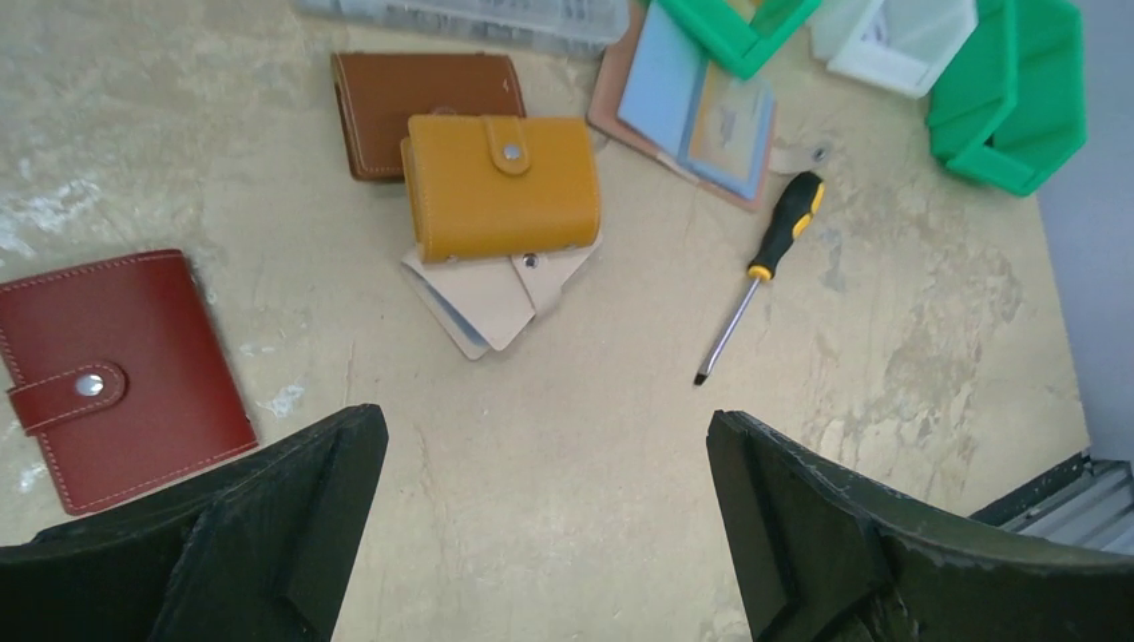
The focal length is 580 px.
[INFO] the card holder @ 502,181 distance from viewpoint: 0.312 m
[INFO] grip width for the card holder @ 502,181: 0.106 m
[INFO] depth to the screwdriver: 0.445 m
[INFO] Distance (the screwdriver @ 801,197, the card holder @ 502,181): 0.254 m
